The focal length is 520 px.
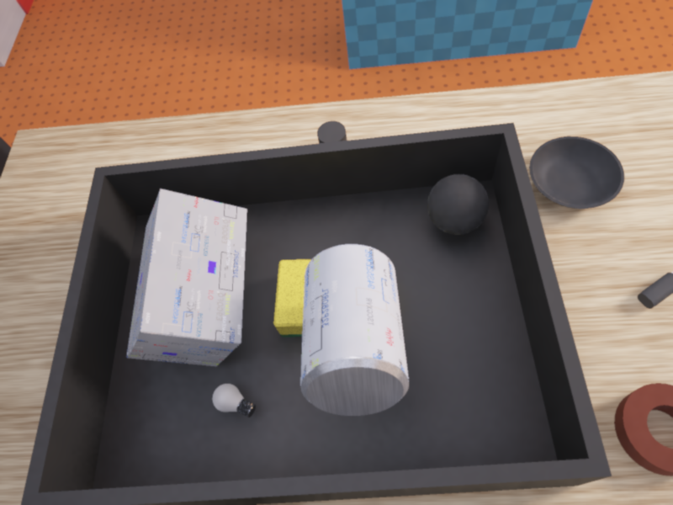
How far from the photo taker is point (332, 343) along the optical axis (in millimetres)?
342

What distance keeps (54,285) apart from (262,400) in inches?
10.15

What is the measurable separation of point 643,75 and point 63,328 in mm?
644

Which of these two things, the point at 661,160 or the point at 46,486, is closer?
the point at 46,486

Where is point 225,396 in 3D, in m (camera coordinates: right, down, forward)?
(-0.093, 0.120, 0.436)

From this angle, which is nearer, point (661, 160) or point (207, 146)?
point (661, 160)

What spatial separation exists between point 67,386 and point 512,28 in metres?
1.595

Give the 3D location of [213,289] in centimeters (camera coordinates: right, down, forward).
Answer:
(-10.2, 3.1, 43.2)

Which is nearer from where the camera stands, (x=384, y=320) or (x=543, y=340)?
(x=384, y=320)

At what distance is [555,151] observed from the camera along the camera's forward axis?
53.6 centimetres

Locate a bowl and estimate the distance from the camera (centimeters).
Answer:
(576,172), 52.9 centimeters

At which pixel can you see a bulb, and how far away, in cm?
(232, 401), 43.7 cm

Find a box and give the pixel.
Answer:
(189, 282)

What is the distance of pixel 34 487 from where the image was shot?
0.370 metres

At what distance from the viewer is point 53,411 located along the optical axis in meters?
0.395

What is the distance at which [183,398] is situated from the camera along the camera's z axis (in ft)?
1.518

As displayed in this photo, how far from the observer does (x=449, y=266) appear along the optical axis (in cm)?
49.6

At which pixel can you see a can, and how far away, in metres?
(352,332), 0.345 metres

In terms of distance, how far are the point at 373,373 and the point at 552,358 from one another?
0.152 meters

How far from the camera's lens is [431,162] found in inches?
19.98

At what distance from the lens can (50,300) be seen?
52.9cm
